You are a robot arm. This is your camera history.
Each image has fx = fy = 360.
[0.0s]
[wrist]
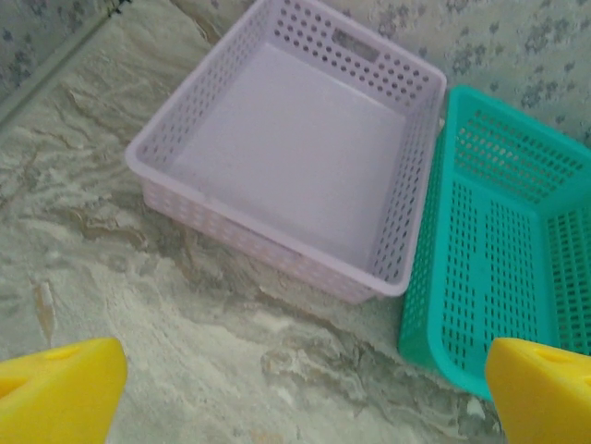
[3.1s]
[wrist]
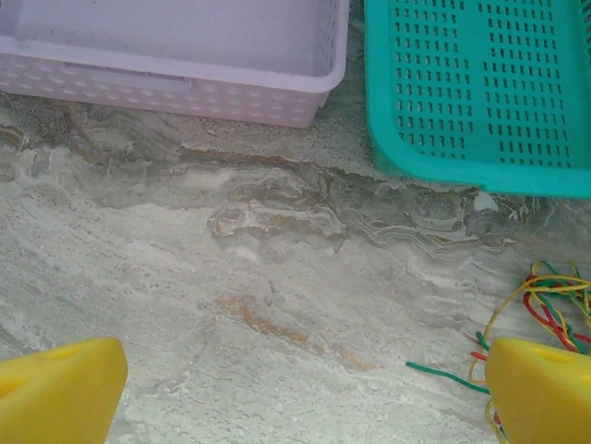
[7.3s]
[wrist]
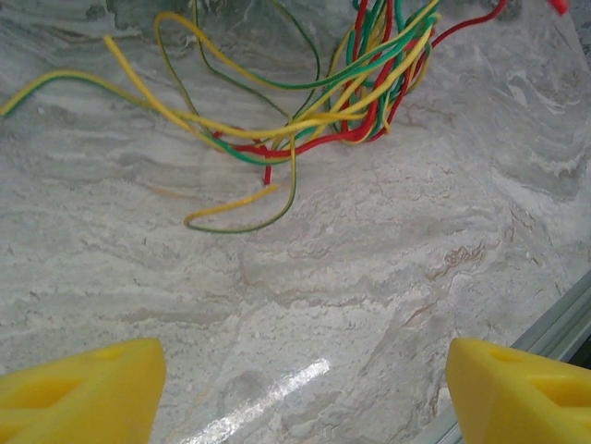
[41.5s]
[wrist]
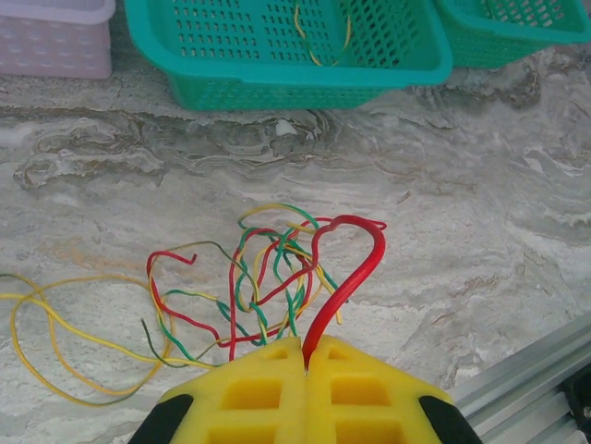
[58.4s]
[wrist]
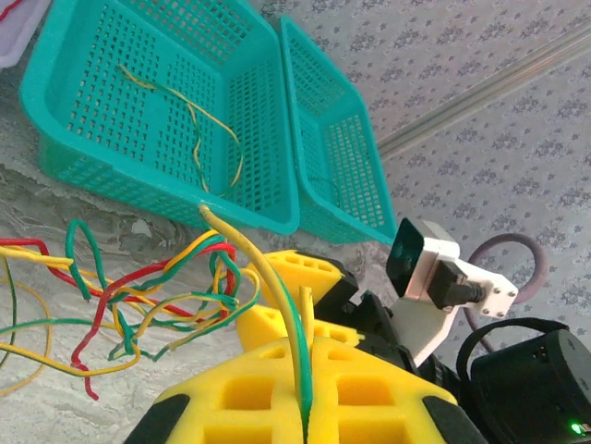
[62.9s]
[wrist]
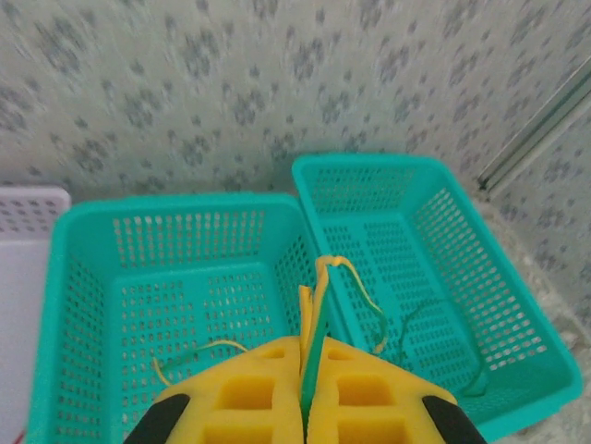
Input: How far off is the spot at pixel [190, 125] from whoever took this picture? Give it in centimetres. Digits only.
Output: 41.6
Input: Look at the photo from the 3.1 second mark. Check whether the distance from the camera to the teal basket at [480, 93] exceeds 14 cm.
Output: Yes.
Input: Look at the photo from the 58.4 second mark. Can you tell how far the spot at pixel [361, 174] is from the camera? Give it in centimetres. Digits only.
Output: 67.6
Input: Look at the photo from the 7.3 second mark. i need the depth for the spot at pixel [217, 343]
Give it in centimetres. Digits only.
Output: 16.9
